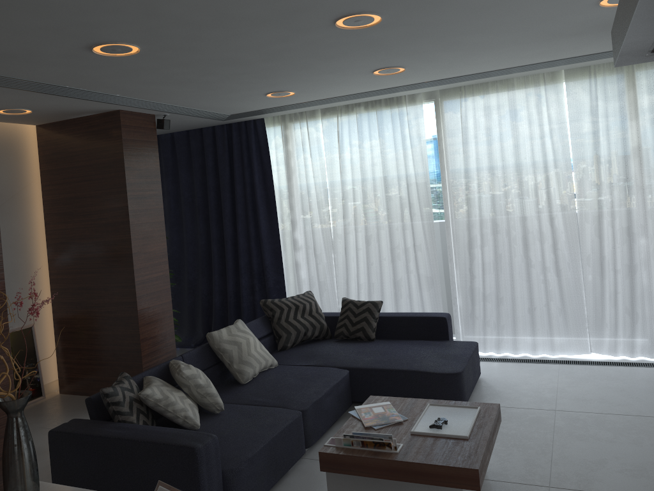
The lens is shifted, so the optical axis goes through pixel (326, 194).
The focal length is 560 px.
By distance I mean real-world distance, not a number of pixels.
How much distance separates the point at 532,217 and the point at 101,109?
3948 millimetres

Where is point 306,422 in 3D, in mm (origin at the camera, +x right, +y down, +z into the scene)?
(-129, 1458, 3624)

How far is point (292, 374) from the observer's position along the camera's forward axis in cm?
424

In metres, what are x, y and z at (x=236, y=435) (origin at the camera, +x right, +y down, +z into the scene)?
(-0.52, 1.37, 3.22)

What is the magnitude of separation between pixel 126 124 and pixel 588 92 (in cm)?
408

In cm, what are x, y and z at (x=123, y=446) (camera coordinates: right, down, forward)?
(-103, 128, 286)

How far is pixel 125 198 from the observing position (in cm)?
494

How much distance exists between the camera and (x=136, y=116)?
16.8ft

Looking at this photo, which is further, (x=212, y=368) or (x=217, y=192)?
(x=217, y=192)

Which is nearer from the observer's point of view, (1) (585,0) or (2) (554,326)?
(1) (585,0)

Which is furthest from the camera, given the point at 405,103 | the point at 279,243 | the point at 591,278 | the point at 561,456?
the point at 279,243

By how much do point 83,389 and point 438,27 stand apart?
4.44m

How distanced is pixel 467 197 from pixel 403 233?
754 millimetres

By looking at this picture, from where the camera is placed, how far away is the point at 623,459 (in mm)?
3185

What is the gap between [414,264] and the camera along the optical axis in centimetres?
569

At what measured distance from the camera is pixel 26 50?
9.88 feet

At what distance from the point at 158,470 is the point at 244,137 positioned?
407cm

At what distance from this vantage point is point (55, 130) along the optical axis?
5.25 m

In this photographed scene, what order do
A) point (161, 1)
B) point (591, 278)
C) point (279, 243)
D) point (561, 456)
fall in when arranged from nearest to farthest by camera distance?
point (161, 1)
point (561, 456)
point (591, 278)
point (279, 243)

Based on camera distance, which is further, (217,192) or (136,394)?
(217,192)

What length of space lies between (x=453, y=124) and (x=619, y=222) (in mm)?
1688

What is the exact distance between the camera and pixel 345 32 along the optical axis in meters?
3.23

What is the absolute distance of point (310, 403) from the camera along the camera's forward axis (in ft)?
12.1
